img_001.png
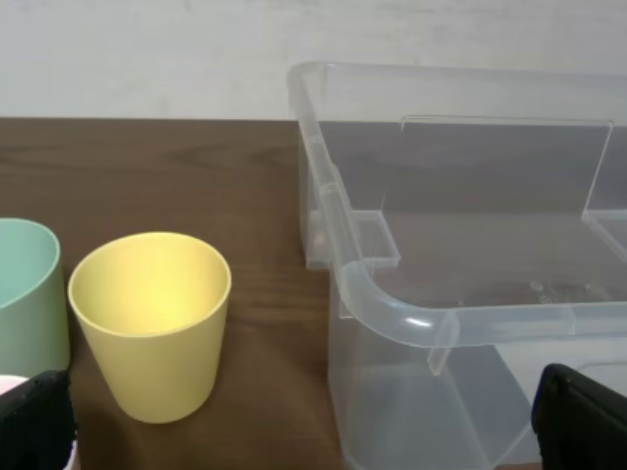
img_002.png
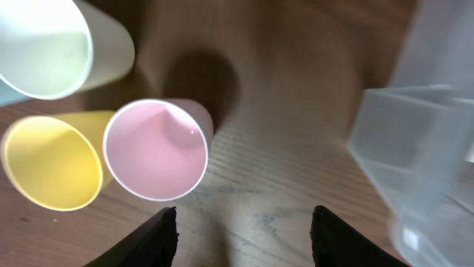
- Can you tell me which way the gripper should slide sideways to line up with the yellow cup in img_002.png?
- left
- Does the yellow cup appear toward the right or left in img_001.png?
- left
